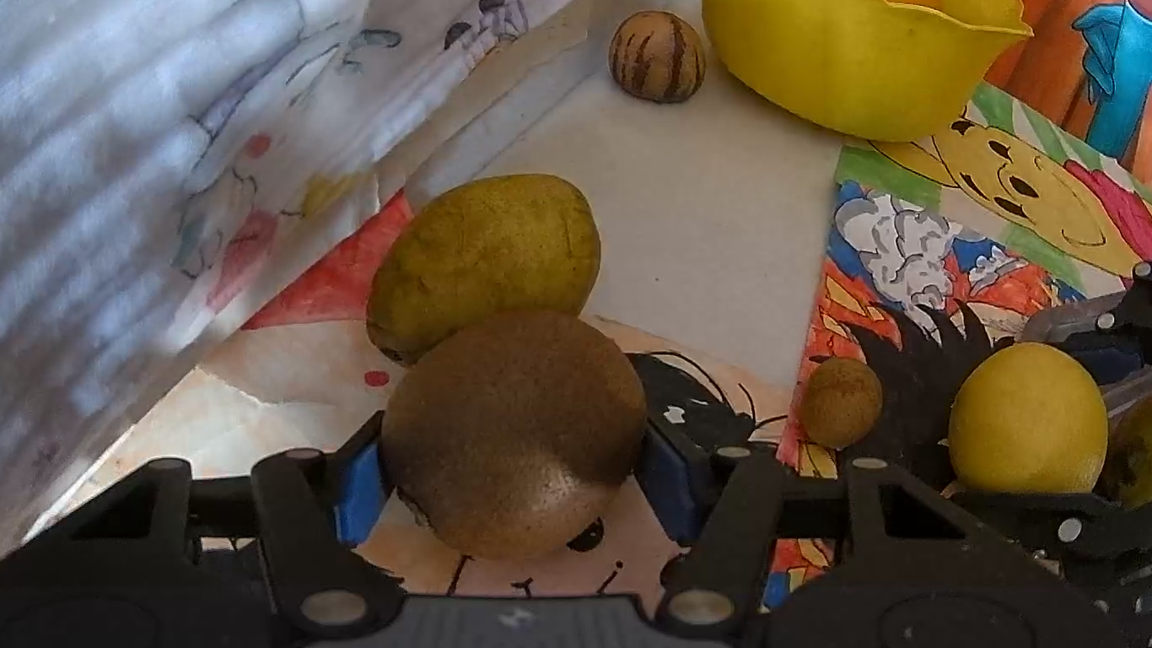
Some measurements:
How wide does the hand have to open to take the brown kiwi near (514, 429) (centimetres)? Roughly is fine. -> approx. 6 cm
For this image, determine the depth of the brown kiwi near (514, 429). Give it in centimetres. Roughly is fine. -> approx. 12 cm
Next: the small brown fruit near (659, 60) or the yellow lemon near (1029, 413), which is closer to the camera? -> the yellow lemon
